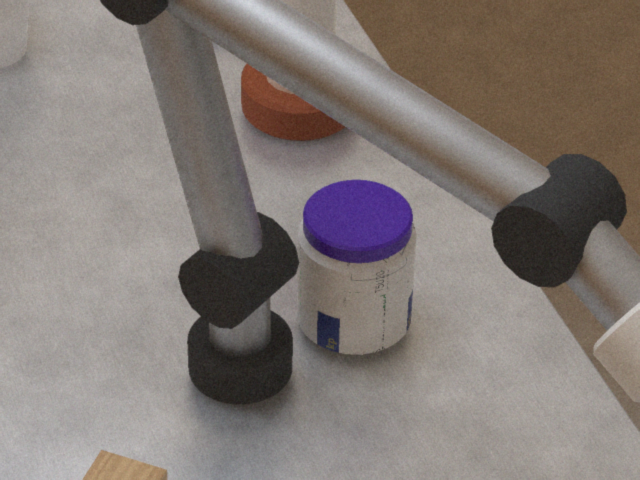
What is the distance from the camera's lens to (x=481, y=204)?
113.0 cm

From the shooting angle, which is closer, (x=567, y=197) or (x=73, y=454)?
(x=567, y=197)

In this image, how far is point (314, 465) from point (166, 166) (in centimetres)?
34.2

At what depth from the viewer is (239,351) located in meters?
1.323

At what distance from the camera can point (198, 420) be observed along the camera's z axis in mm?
1329

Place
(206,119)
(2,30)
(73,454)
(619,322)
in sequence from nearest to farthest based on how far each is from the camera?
(619,322)
(206,119)
(73,454)
(2,30)

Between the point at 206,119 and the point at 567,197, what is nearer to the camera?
the point at 567,197

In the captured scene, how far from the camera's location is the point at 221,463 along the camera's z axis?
129.9cm

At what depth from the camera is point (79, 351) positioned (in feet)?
4.522

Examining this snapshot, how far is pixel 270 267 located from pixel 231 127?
10.4cm

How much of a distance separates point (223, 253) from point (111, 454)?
0.495ft

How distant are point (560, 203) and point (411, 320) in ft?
1.061

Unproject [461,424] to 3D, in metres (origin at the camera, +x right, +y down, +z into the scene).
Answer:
(0.098, 0.128, 1.330)

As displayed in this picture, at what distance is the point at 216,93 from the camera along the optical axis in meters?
1.220

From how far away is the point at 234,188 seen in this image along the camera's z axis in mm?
1250

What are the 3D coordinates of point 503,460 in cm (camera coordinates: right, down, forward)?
(12.5, 15.0, 130.5)

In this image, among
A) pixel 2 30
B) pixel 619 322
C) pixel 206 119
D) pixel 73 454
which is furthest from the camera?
pixel 2 30

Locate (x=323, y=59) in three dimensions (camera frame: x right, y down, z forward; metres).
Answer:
(0.002, -0.108, 1.142)

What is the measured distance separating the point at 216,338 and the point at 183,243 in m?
0.162

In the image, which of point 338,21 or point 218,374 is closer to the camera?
point 218,374

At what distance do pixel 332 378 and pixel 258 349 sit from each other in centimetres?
6.5

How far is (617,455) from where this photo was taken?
1310 millimetres

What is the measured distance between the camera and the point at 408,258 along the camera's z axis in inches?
52.67
